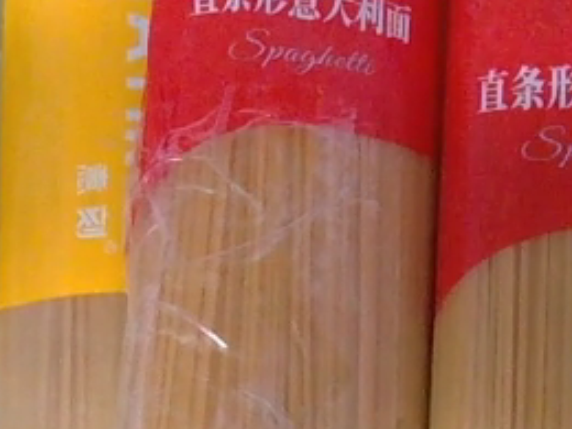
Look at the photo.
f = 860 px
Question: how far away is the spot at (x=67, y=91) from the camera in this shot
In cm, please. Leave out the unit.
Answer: 25.6

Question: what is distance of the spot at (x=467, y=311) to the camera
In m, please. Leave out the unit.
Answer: 0.211

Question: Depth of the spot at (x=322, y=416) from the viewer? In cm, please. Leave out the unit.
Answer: 20.0

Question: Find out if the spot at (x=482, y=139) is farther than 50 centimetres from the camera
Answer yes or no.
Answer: No.

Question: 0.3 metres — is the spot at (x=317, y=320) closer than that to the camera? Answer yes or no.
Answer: Yes.

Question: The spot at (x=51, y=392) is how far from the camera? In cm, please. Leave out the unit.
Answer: 23.5

